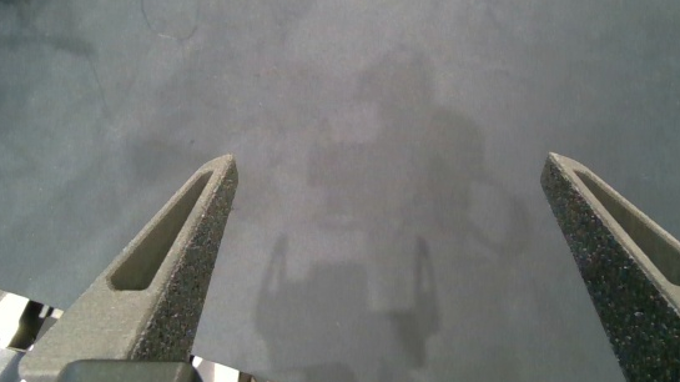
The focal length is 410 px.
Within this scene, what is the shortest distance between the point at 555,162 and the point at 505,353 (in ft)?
0.726

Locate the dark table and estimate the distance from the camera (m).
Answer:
(422, 73), 0.317 m

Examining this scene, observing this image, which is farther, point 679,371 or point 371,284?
point 371,284

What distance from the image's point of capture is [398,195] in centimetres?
30.2

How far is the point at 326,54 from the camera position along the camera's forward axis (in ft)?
1.040

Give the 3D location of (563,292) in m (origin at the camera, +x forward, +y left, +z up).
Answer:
(0.295, -0.165, -0.075)

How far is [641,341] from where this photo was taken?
0.081m

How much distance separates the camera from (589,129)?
0.314 meters

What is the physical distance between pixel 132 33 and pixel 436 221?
0.898 ft

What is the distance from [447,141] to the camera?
0.310 metres

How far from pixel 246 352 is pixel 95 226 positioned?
0.140 m

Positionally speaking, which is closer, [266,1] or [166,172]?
[166,172]

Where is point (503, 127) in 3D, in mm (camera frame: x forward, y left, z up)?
(313, -128, 49)

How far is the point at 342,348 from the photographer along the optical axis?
0.285m

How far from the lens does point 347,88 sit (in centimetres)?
31.3

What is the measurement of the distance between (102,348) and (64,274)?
27.1cm

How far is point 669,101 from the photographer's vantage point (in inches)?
12.57

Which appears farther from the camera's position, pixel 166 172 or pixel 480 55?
pixel 480 55
